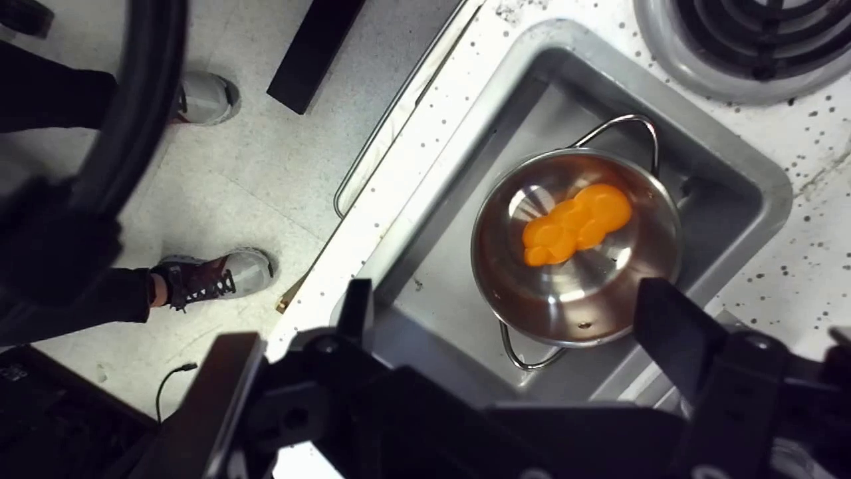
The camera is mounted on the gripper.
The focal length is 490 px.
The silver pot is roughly 13.0 centimeters across.
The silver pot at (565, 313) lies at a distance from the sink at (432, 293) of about 10.5 centimeters.
